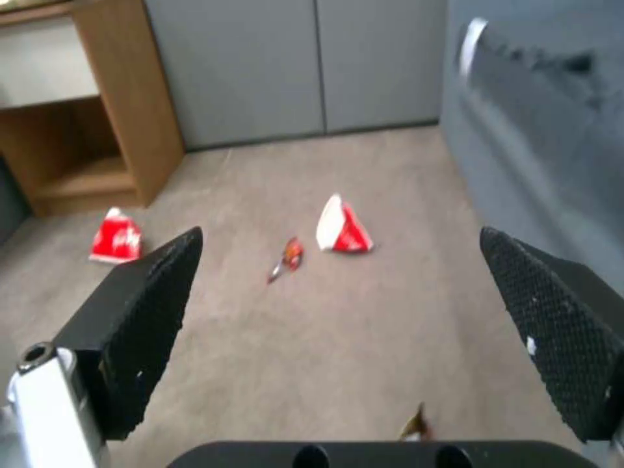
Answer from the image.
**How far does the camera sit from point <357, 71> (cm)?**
Around 110.9 centimeters.

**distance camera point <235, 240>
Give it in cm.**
Point <235, 240> sits about 81.2 centimeters away.

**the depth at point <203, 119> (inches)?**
Its depth is about 48.4 inches.

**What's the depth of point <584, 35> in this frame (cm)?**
Estimated at 45.1 centimeters.

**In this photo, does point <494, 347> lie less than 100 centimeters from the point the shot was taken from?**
Yes.

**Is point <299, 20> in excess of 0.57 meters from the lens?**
Yes.

